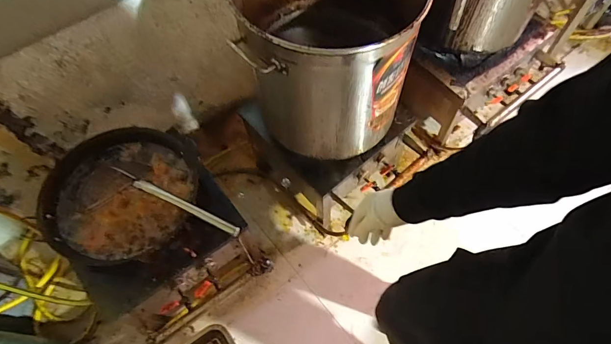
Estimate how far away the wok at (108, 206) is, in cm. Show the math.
Endpoints: (38, 198), (195, 197)
Physical size ≈ 41.2 cm
Apparent size = √((195 − 38)² + (198 − 197)²) = 157 px
Focal length ≈ 370 px
Depth = focal length × physical size / apparent size = 370 × 41.2 / 157 = 97.1 cm
